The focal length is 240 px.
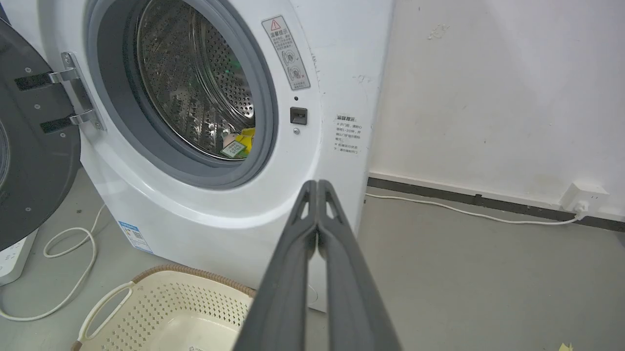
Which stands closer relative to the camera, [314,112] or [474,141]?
[314,112]

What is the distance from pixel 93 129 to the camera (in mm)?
450

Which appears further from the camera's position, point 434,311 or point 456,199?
point 456,199

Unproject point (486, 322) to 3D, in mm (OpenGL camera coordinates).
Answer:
(408, -351, -536)

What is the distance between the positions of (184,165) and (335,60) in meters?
0.367

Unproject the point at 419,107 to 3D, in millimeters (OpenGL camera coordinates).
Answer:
(336, 201, -738)

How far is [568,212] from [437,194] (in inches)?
15.87

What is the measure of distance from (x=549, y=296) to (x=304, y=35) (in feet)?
2.737

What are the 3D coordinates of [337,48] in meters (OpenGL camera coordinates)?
(0.026, 0.123, -0.236)

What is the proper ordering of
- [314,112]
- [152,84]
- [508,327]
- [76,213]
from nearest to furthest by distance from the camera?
[314,112] < [152,84] < [508,327] < [76,213]

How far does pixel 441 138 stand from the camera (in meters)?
0.762

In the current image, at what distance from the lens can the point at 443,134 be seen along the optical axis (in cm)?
75.4

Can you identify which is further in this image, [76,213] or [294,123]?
[76,213]

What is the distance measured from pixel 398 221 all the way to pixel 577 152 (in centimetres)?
55.2

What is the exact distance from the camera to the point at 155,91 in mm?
469

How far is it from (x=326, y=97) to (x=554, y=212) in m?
0.944

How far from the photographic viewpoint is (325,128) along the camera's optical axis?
0.286 m

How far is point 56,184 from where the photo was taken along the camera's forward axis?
1.375 ft

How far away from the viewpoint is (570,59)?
0.565 m

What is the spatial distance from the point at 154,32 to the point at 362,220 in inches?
28.14

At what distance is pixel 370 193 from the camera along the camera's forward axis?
0.896 metres

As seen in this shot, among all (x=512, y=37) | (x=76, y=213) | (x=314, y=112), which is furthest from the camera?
(x=76, y=213)

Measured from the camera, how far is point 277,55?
27.7 centimetres
